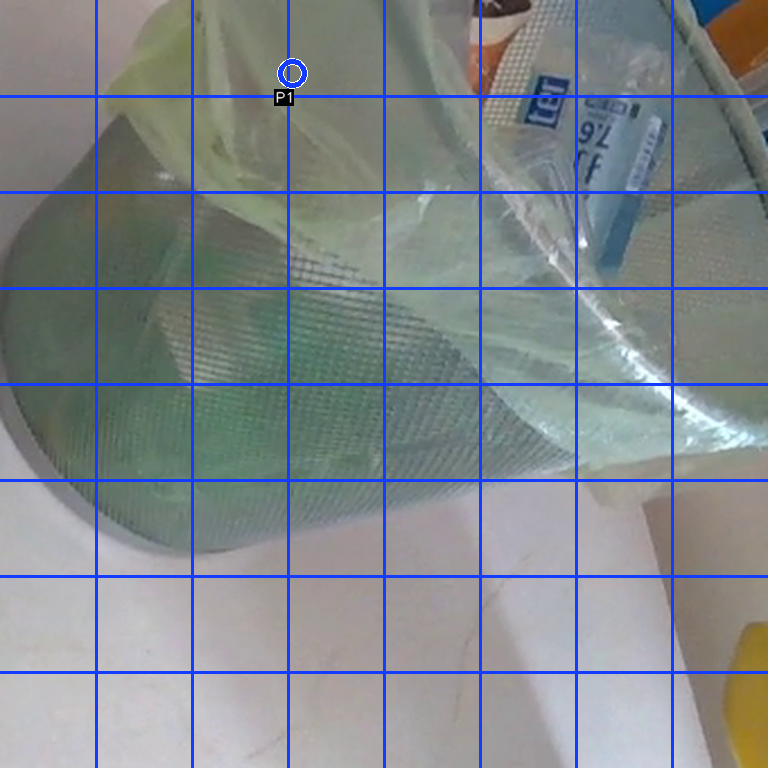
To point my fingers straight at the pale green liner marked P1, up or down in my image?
up
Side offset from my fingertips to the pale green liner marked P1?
0.003 meters to the right
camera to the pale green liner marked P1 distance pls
0.234 meters
